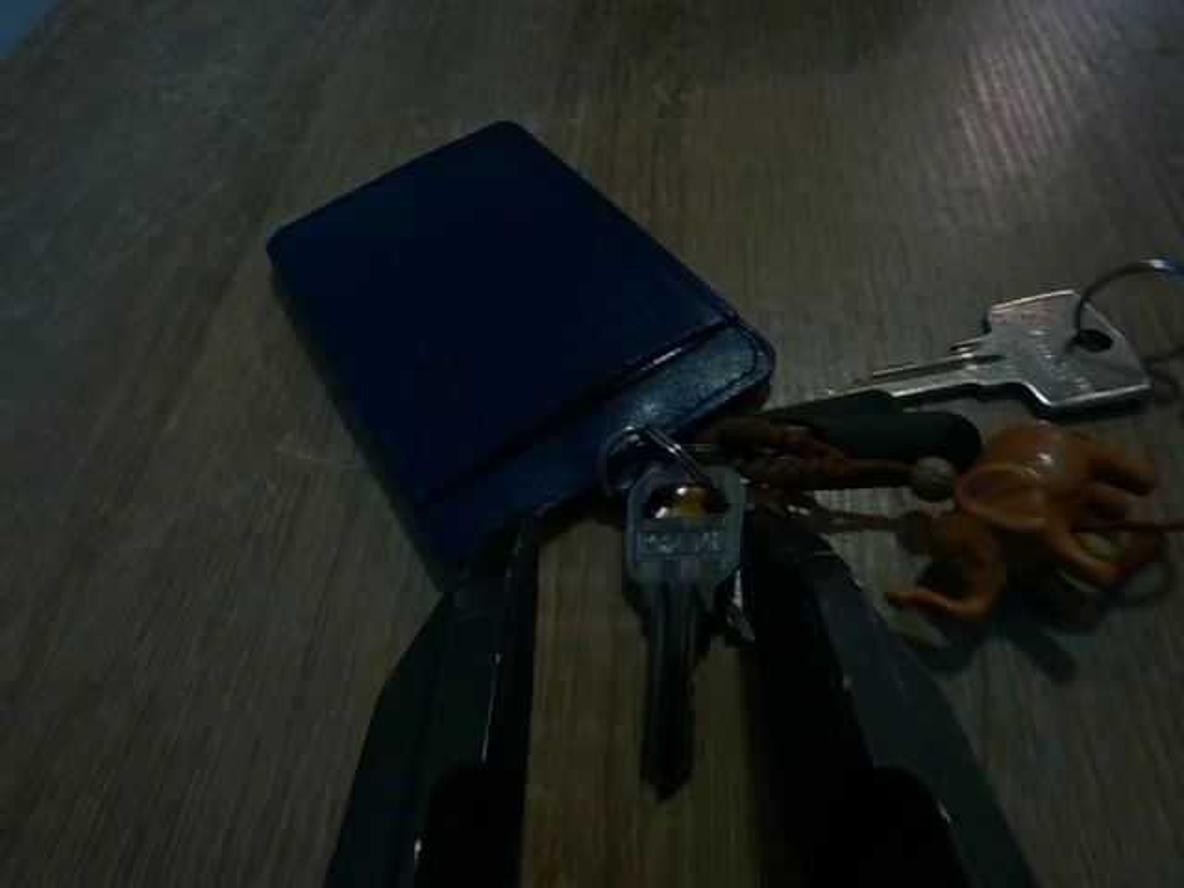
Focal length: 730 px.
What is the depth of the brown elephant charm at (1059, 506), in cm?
10.7
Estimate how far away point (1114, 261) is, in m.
0.141
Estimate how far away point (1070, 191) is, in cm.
15.5
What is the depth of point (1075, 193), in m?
0.154
